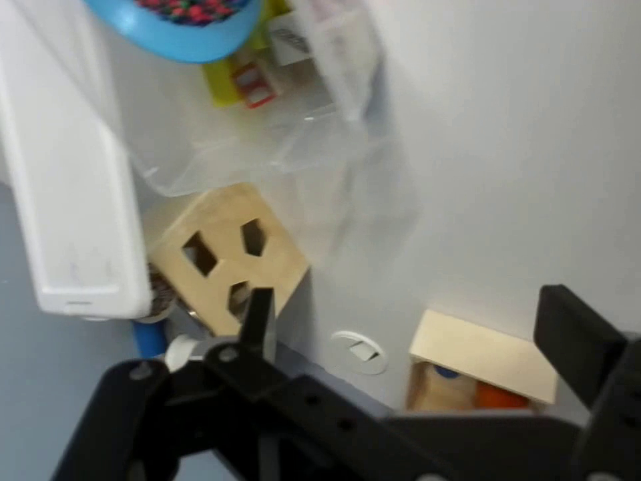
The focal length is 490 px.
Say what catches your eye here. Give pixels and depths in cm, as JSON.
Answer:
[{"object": "wooden box", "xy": [231, 265], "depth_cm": 46.9}]

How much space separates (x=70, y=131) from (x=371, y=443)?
408 millimetres

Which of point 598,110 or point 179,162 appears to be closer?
point 598,110

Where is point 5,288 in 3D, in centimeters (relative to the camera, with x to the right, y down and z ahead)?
(-43.8, 6.6, 67.8)

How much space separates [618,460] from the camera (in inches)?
2.89

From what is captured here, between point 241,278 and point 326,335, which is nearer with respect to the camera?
point 241,278

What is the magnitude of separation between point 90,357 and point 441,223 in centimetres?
49.7

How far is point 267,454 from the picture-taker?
0.098 meters

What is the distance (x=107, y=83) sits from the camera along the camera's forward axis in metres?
0.369

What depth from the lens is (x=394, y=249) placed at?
0.483 metres

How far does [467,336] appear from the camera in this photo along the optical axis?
495 millimetres

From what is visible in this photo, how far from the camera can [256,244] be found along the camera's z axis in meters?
0.512

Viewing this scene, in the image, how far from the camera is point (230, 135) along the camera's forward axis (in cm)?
42.4

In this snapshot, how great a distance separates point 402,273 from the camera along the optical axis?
0.501m

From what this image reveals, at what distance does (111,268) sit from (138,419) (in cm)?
33.2

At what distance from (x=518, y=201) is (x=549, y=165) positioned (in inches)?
1.58

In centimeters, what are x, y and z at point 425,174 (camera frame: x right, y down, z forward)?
(8.8, -5.5, 41.0)

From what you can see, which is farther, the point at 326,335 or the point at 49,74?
the point at 326,335
